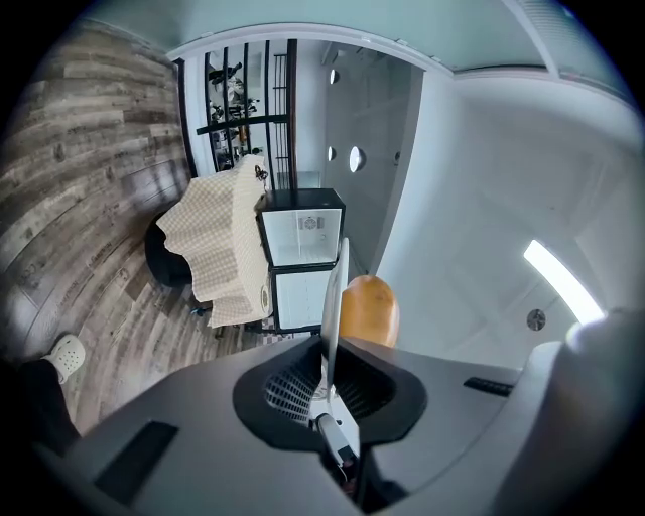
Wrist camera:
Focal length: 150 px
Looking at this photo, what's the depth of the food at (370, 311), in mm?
About 128 millimetres from the camera.
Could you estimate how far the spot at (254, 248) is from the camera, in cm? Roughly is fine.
Roughly 75 centimetres.
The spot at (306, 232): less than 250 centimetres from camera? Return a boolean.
True
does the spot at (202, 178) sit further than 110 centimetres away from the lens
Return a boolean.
False
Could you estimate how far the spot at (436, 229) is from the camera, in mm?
Looks like 2101 millimetres.
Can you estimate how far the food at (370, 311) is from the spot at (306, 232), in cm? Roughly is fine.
Looks like 103 centimetres.
